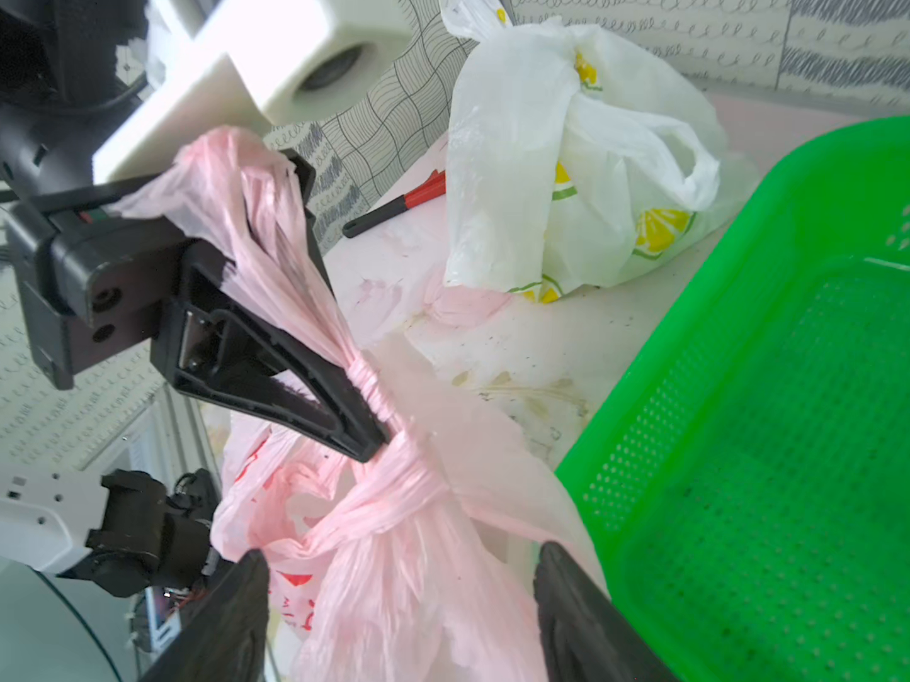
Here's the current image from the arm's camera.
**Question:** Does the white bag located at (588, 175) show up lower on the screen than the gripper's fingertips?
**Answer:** no

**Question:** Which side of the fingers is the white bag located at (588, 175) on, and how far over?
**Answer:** 14.8 centimeters to the right

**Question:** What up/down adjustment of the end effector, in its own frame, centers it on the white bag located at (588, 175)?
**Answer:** 4.0 centimeters up

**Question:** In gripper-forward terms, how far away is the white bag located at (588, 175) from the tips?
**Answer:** about 28.6 centimeters

